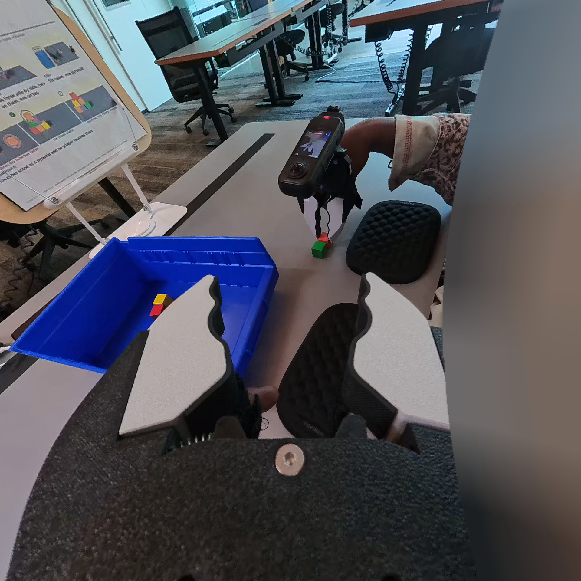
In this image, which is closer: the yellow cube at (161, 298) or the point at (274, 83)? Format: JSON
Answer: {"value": "yellow cube at (161, 298)"}
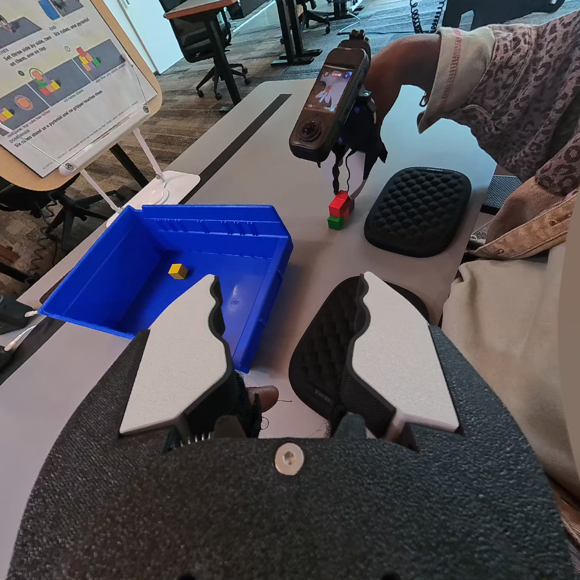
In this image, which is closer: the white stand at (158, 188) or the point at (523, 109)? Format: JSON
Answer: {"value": "point at (523, 109)"}
